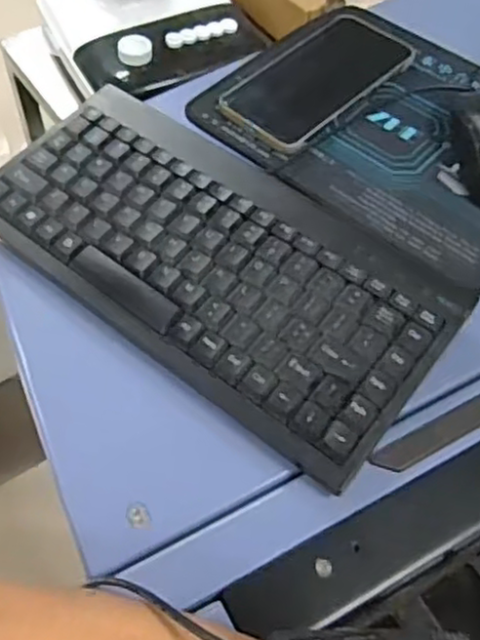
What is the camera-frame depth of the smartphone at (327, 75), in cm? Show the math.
Opposite edges: (250, 130), (382, 30)
Actual size across the line of sight ≈ 13.0 cm
Apparent size = √((382 − 250)² + (130 − 30)²) = 166 px
Focal length ≈ 680 px
Depth = focal length × actual size ÷ apparent size = 680 × 13.0 ÷ 166 = 53.3 cm
